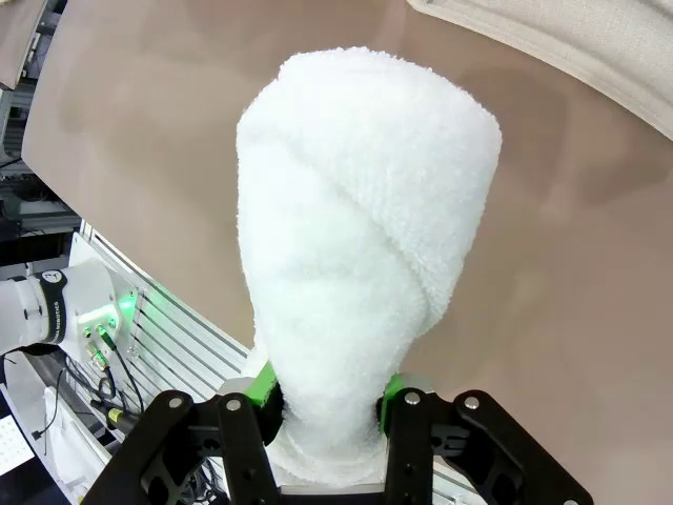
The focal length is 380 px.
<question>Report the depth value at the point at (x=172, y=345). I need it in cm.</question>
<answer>56.8 centimeters</answer>
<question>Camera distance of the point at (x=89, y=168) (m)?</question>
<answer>0.406 meters</answer>
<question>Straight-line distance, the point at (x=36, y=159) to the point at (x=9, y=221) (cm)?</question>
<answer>130.0 centimeters</answer>
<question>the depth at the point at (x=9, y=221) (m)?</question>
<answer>1.288 meters</answer>
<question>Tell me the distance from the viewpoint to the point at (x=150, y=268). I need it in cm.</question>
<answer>37.3 centimeters</answer>
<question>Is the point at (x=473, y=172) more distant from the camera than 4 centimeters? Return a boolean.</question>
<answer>True</answer>
